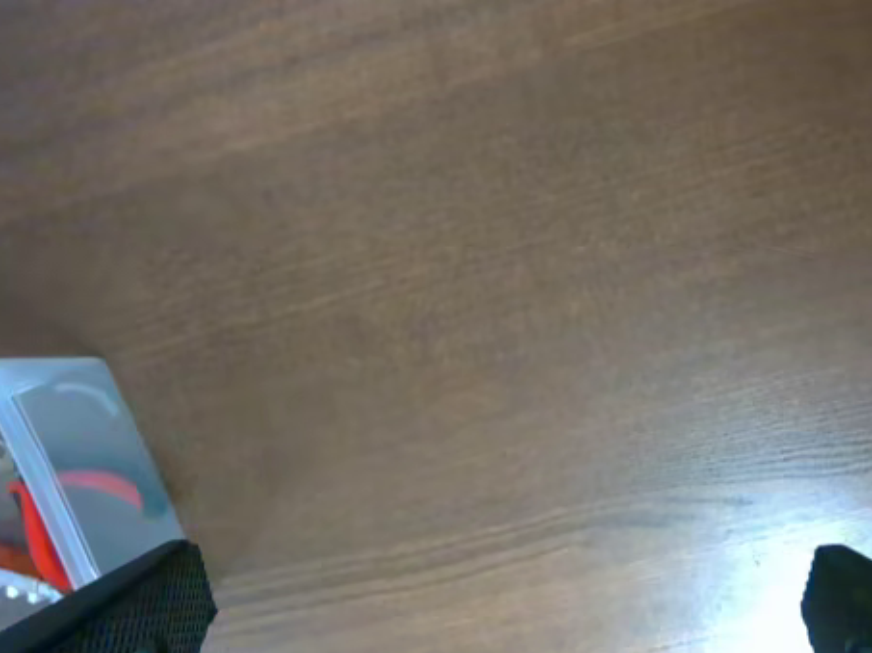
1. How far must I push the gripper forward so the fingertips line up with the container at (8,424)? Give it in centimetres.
About 15.7 centimetres along the axis.
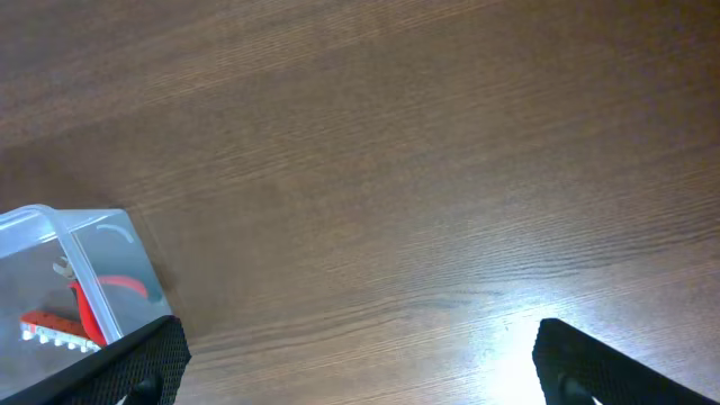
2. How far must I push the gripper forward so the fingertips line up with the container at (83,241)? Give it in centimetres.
About 17.1 centimetres along the axis.
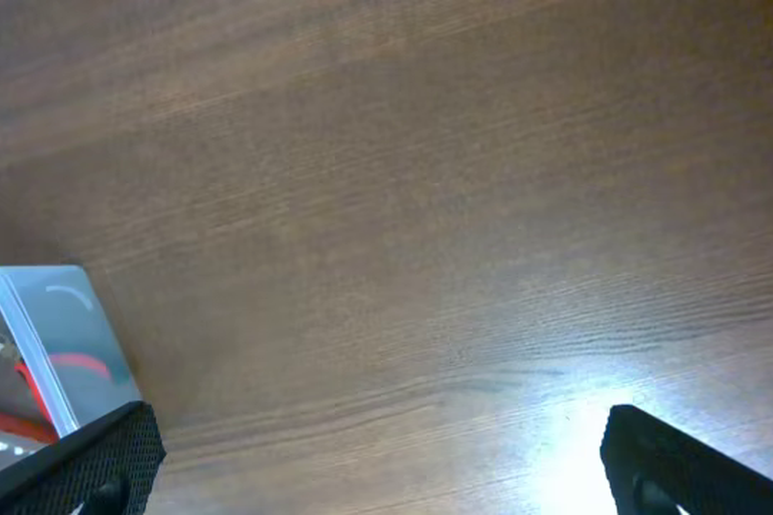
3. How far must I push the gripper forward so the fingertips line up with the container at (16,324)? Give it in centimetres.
About 15.5 centimetres along the axis.
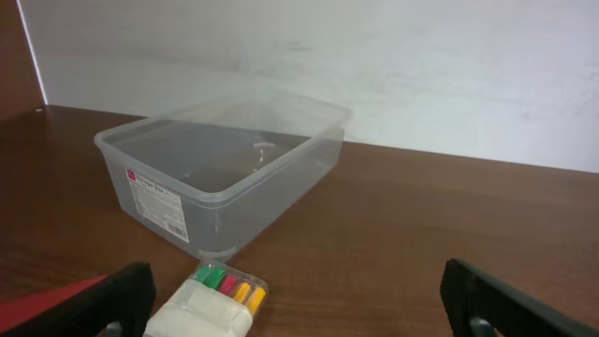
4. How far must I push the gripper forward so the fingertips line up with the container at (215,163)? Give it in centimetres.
About 37.6 centimetres along the axis.
